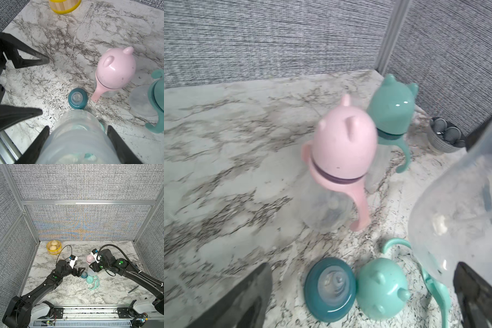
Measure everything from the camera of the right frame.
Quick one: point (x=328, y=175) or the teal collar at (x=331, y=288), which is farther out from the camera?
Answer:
the teal collar at (x=331, y=288)
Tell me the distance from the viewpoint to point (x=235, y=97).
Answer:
42.0 centimeters
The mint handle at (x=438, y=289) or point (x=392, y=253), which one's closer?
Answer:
the mint handle at (x=438, y=289)
